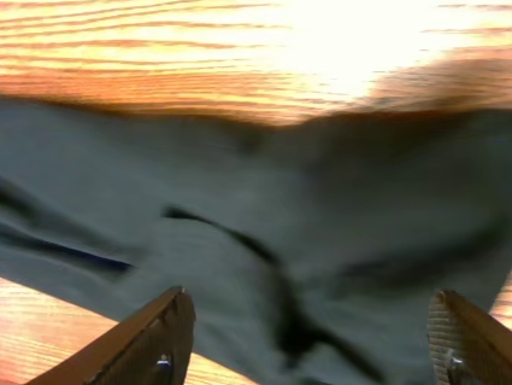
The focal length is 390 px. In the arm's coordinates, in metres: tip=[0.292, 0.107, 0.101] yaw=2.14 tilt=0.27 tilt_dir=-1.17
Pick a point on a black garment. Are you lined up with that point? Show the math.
Black garment: pixel (311, 222)
Where the gripper would land: (367, 159)
Offset right in the image ~ -0.027 m
Offset up in the image ~ -0.039 m
Image right, in the arm's axes = (cos(yaw), sin(yaw)) = (cos(2.14), sin(2.14)) = (-0.539, 0.842)
Image up, in the arm's axes = (-sin(yaw), cos(yaw)) = (-0.842, -0.539)
Move = offset right * image right + offset up * image up = -0.027 * (-0.539, 0.842) + (-0.039) * (-0.842, -0.539) = (0.047, -0.002) m
Target = tip + move = (0.292, 0.107) + (0.047, -0.002) = (0.339, 0.105) m
Distance to move = sqrt(0.047**2 + (-0.002)**2) = 0.047 m
Lined up (within 0.02 m)? 0.047 >= 0.02, so no
